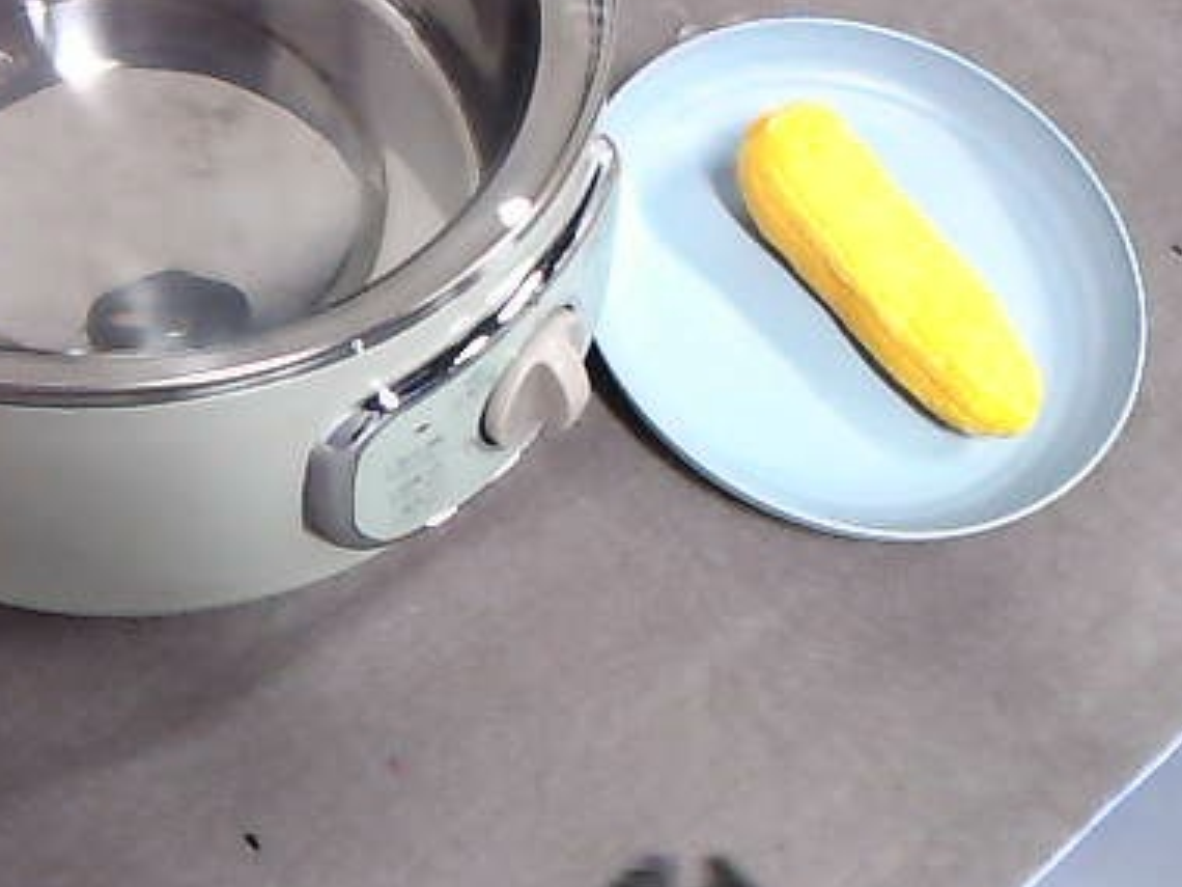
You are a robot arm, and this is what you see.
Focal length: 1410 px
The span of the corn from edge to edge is 4.2 centimeters.
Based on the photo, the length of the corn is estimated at 13.5 centimeters.
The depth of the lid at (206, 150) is 41.9 centimeters.
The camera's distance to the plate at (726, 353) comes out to 46.3 centimeters.
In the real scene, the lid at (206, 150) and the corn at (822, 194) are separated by 19.1 centimeters, point to point.
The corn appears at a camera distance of 46.0 centimeters.
